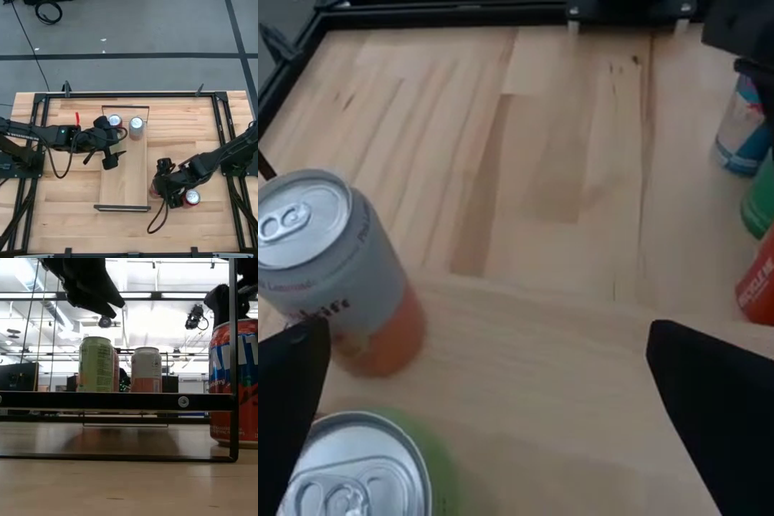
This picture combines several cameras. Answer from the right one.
depth of the white-and-orange can located at (327, 273)
I need it in centimeters. Answer in JSON.
Answer: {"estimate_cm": 19.2}
Is 56 centimeters more than the distance from the fingertips to the blue-and-white can located at (743, 122)? Answer in JSON.
Answer: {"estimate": true}
How far laterally do the gripper fingers have to travel to be aligned with the white-and-orange can located at (327, 273)? I need it in centimeters. Answer in JSON. Positive means right.
Answer: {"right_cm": -6.2}
Before grasping the green can located at (360, 466), what lateral and vertical alignment move is needed? I need it in centimeters. Answer in JSON. Use signs: + is right and down.
Answer: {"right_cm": -3.7, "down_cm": 4.7}
Distance from the jaw tips to the green can located at (360, 466) along the approach axis? I need it in centimeters. Answer in JSON.
Answer: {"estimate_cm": 1.0}
